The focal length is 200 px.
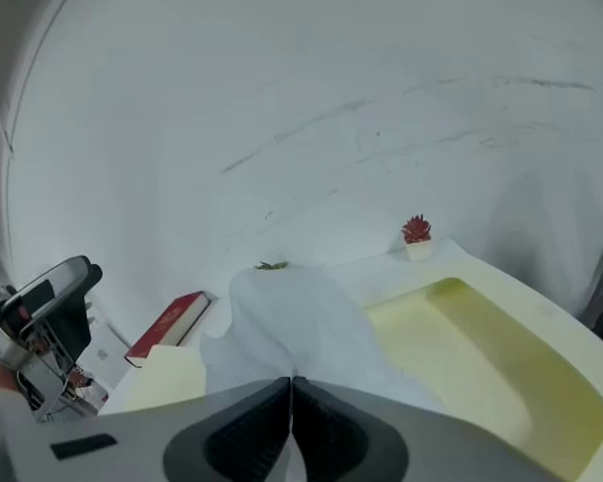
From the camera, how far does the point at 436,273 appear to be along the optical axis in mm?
229

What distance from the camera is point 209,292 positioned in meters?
0.568

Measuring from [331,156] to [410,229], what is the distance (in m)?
0.202

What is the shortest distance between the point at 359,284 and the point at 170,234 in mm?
521

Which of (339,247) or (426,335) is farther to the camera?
(339,247)

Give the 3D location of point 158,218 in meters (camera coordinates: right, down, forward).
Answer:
(-0.405, -0.077, 0.497)

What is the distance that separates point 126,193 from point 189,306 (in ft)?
1.295

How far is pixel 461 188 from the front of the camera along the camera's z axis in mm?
351

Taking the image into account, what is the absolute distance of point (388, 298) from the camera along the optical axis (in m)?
0.230

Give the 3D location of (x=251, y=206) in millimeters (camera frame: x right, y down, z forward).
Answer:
(-112, -79, 445)

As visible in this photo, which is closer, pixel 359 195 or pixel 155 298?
pixel 359 195

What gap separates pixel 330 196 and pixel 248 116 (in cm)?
23.1

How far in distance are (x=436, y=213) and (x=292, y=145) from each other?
0.326 m

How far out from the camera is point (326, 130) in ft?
1.193

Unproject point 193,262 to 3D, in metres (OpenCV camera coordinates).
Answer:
(-0.315, 0.053, 0.534)

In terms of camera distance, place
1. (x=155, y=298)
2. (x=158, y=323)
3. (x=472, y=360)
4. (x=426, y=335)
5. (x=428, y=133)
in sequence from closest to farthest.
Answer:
(x=472, y=360), (x=426, y=335), (x=428, y=133), (x=158, y=323), (x=155, y=298)

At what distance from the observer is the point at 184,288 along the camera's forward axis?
58.1 cm

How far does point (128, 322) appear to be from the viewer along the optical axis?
2.550ft

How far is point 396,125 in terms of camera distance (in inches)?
13.31

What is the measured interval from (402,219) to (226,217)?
15.62 inches

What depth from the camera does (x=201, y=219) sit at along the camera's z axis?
0.477 metres

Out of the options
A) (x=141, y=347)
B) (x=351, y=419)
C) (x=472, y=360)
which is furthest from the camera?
(x=141, y=347)

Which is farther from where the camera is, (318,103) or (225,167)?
(225,167)
